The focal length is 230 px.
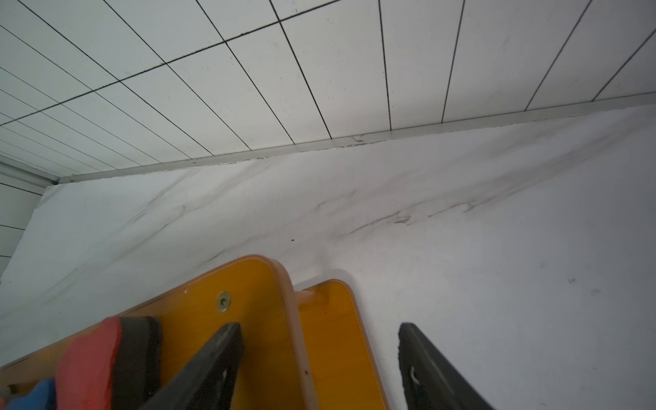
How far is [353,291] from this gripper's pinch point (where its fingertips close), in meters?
0.140

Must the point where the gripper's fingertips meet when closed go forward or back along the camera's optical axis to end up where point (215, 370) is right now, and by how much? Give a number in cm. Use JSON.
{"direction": "back", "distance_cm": 2.3}

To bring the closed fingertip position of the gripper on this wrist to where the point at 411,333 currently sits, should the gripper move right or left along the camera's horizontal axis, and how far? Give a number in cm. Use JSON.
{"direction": "right", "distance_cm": 3.4}

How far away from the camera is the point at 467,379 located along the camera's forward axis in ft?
0.581

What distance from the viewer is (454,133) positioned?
25.3 cm

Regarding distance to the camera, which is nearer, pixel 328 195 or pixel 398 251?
pixel 398 251

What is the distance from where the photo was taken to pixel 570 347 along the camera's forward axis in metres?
0.164

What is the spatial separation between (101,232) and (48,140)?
18.0 centimetres

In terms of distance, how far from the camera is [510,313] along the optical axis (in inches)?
7.16

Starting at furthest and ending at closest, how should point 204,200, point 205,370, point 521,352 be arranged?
point 204,200 > point 521,352 > point 205,370

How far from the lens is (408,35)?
195 mm

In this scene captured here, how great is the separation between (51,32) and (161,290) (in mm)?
288

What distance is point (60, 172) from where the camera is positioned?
52.5 centimetres

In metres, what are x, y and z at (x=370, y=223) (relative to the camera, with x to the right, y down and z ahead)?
(0.056, 0.019, 0.247)

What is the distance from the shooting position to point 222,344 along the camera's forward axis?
0.079 metres

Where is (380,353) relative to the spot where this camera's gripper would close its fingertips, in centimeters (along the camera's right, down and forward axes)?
(5.3, 7.1, 10.7)

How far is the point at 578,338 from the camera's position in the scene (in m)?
0.164

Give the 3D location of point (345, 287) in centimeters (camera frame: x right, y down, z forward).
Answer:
(2.6, 7.6, 22.5)

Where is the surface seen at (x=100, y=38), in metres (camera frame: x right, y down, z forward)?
(-0.222, -0.158, 0.233)

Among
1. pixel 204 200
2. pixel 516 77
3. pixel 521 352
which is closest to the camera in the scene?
pixel 521 352

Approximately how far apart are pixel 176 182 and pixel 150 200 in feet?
0.182

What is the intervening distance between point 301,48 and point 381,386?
0.293 metres

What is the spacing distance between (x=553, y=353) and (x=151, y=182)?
1.789ft

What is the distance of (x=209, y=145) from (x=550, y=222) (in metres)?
0.425

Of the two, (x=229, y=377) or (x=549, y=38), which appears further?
(x=549, y=38)

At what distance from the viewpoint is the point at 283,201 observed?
29.8 cm

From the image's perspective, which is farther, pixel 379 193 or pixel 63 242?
pixel 63 242
